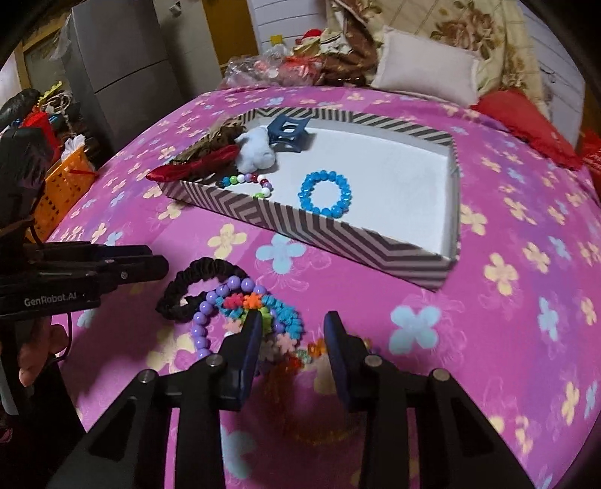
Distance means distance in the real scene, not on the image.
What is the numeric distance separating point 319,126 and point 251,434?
37.6cm

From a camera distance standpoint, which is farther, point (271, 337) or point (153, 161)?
point (153, 161)

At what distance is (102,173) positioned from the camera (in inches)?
18.63

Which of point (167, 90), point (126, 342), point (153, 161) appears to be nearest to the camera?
point (126, 342)

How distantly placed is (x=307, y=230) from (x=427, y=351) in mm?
116

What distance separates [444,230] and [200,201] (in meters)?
0.235

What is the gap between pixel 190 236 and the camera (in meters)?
0.213

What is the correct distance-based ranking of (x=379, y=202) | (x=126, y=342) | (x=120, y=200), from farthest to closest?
(x=120, y=200), (x=379, y=202), (x=126, y=342)

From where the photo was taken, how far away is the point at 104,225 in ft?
0.902

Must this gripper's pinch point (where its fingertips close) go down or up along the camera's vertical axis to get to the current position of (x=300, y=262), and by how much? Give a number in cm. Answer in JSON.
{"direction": "up", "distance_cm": 3.3}

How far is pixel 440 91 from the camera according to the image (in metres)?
0.500

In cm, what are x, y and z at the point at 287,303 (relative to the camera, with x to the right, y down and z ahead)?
(-0.2, 3.1, 15.3)

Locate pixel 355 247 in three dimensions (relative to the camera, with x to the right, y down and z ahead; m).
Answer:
(0.043, -0.006, 0.149)

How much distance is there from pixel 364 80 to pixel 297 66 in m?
0.269

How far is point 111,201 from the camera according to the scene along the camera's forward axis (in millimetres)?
324

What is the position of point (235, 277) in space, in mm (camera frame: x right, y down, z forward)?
(-36, 13, 151)

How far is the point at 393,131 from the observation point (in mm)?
258

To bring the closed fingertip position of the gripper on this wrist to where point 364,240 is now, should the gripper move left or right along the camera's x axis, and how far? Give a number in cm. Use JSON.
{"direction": "right", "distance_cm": 4.6}

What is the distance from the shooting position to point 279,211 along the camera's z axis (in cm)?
16.3

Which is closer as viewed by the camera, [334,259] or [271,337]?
[271,337]

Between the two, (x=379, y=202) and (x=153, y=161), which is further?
(x=153, y=161)

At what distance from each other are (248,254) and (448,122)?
46.2cm

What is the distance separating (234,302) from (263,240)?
0.071m

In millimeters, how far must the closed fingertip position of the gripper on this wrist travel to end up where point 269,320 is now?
13

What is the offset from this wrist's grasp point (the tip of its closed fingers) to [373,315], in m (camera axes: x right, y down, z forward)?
(0.052, 0.001, 0.008)

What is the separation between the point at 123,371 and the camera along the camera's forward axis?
13.2cm

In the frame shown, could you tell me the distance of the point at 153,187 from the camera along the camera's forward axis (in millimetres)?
304
